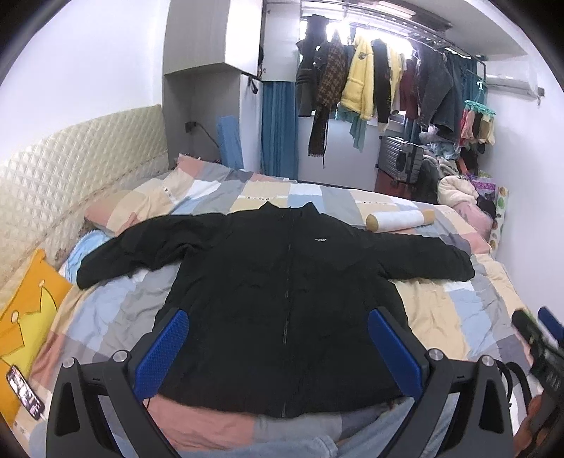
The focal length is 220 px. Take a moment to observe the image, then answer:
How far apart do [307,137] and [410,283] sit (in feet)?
7.004

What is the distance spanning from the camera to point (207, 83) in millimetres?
1265

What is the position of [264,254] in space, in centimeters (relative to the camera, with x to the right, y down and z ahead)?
(-4.1, 2.3, 60.0)

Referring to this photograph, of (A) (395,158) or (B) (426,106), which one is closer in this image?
(B) (426,106)

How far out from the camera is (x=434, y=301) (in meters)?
0.498

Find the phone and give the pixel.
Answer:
(25,392)

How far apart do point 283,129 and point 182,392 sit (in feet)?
7.794

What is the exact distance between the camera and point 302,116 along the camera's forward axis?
160.3 cm

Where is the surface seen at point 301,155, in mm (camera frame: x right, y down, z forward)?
(258, -1056, 2358)

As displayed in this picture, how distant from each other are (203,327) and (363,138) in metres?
1.937

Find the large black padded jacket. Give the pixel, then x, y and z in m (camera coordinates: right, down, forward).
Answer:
(282,299), at (0.006, 0.121, 0.476)

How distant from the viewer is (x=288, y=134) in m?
2.137

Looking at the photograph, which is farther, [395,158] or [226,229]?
[395,158]

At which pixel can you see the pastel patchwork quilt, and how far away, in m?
[458,317], 0.435 m

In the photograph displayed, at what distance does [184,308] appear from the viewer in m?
0.434

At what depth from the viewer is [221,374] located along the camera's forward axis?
32.9cm

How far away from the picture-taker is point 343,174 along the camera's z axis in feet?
7.986

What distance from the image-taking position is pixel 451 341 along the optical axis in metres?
0.380

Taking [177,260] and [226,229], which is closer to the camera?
[177,260]

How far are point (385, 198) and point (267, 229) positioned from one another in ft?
2.466

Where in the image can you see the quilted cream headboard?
[71,175]
